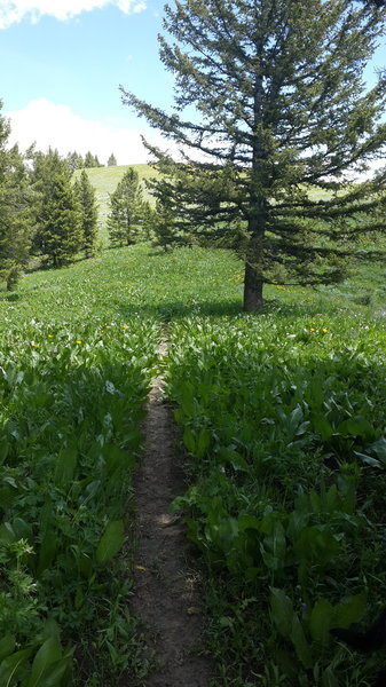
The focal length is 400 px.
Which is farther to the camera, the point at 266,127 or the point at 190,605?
the point at 266,127

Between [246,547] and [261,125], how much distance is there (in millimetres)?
9322

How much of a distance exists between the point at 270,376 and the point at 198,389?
38.2 inches

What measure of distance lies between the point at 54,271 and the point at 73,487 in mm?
31829

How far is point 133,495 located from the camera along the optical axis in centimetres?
331

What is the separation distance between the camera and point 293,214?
10.8m

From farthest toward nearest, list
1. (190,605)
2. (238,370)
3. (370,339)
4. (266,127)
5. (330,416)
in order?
(266,127) > (370,339) > (238,370) > (330,416) > (190,605)

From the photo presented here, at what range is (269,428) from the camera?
3859 millimetres

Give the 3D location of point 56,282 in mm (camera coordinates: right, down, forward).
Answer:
(-7133, -3207, 21156)

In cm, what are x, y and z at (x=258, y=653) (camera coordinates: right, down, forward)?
(33, 157, 205)

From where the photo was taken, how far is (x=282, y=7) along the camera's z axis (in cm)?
961

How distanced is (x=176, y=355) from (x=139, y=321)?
3.38 meters

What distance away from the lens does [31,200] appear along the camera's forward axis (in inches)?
791

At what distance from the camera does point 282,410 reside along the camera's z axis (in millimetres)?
3893

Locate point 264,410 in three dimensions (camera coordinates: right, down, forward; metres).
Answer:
(0.73, 0.69, 4.16)

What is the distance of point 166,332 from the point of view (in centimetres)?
998

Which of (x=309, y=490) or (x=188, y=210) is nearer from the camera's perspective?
(x=309, y=490)

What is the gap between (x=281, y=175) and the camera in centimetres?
984

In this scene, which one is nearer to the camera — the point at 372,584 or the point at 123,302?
the point at 372,584

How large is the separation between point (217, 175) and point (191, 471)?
8.96 m

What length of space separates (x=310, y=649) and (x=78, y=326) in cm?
734

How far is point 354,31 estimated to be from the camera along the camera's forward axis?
958 cm

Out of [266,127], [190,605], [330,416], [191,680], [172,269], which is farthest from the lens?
[172,269]
